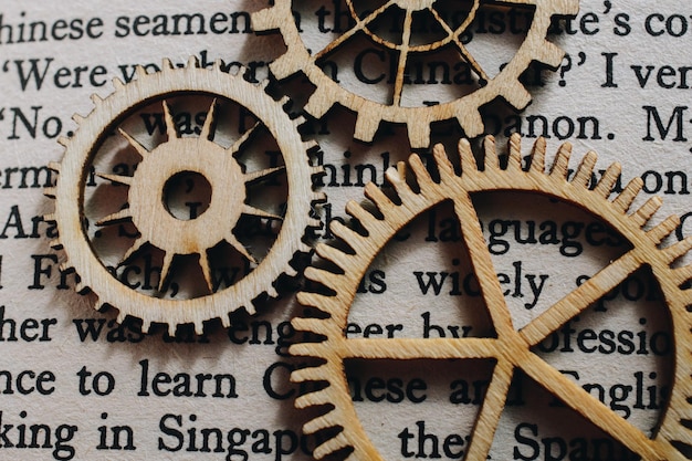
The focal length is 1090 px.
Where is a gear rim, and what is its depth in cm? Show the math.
Location: (90, 148)
Endpoints: (79, 283), (286, 100)
Size in the image = √((286 − 79)² + (283 − 100)²) = 276 px
Physical size ≈ 2.5 cm
Depth = focal length × physical size ÷ size in the image = 1090 × 2.5 ÷ 276 = 9.9 cm
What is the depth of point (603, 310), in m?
0.095
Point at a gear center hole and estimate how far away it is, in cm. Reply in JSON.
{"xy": [187, 195], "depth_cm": 10.0}
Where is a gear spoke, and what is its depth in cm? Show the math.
Location: (420, 348)
Endpoints: (343, 348), (496, 348)
Size in the image = 496 − 343 = 153 px
Physical size ≈ 1.3 cm
Depth = focal length × physical size ÷ size in the image = 1090 × 1.3 ÷ 153 = 9.3 cm
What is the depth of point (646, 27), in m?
0.099
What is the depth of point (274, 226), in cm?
9.8
